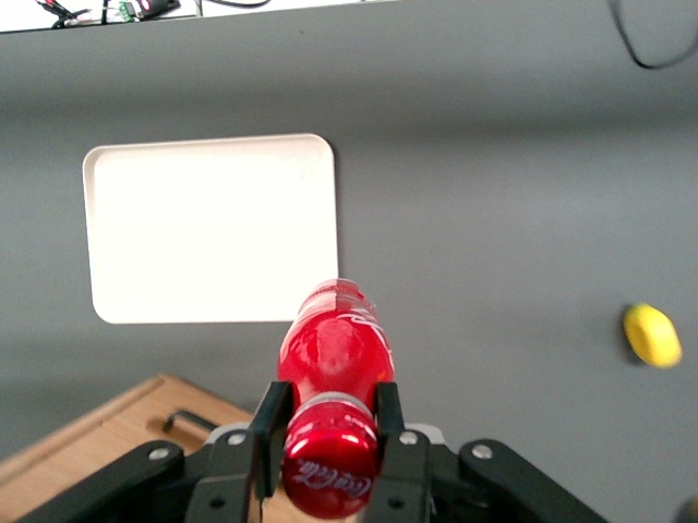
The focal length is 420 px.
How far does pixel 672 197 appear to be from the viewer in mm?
572

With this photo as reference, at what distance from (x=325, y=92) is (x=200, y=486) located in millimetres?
575

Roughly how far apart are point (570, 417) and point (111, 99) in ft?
2.656

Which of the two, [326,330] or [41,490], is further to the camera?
[41,490]

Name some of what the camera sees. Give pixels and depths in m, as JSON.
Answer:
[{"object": "lemon", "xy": [653, 335], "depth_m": 0.543}, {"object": "cabinet", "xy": [110, 447], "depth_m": 0.452}, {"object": "tray", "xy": [208, 229], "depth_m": 0.610}]

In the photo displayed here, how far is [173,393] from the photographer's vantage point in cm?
58.9

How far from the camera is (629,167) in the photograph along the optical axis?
1.877 feet

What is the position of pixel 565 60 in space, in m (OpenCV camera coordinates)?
(0.288, -0.275, 0.567)

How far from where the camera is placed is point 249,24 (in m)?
0.586

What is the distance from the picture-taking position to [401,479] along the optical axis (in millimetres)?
89

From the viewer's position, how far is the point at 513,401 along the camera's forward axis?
60.5 centimetres

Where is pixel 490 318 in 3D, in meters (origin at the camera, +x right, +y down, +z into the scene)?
(0.194, 0.081, 0.598)

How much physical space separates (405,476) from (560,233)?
57.1 cm

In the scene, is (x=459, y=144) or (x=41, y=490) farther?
(x=459, y=144)

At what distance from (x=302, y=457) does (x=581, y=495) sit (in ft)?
2.212

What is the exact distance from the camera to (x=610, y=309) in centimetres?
58.8

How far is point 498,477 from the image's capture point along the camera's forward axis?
3.60 inches

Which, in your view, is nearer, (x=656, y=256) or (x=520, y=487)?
(x=520, y=487)
